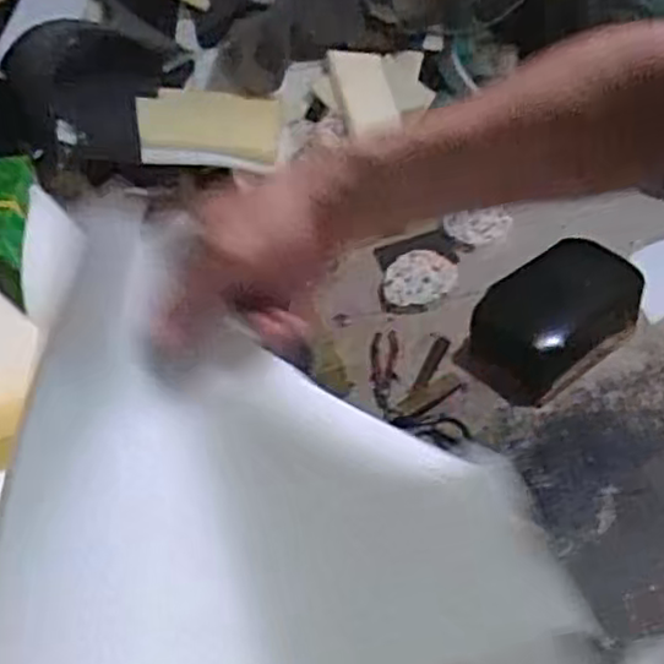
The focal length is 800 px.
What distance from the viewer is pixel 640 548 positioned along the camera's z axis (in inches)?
50.06

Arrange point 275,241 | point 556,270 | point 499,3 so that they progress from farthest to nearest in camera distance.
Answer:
point 499,3 > point 556,270 > point 275,241

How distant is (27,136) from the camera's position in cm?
184.5

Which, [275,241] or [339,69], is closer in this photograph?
[275,241]

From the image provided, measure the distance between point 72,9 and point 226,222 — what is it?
64.20 inches

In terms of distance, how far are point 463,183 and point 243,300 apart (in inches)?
5.49

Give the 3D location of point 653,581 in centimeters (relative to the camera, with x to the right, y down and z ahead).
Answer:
(52.8, 40.9, 122.0)

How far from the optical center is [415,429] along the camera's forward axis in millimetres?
1509

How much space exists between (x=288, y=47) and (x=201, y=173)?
0.426m

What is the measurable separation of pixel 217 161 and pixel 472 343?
2.349ft

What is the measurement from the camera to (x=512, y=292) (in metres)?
1.625

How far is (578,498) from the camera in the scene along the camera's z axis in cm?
134.1

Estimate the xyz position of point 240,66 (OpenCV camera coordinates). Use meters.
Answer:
(-0.202, -0.614, 2.020)

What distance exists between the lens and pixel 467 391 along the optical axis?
5.176ft

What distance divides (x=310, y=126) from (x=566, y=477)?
104.7 cm

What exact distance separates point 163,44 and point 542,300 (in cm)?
104.0

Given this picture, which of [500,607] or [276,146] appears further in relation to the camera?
[276,146]

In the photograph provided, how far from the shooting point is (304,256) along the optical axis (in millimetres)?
443

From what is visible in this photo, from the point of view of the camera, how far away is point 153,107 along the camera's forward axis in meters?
1.928

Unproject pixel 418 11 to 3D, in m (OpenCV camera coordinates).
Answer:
(0.229, -0.800, 2.116)

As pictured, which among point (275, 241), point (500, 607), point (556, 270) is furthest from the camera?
point (556, 270)

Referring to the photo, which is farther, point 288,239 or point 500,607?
point 288,239

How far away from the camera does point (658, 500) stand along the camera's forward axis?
52.47 inches
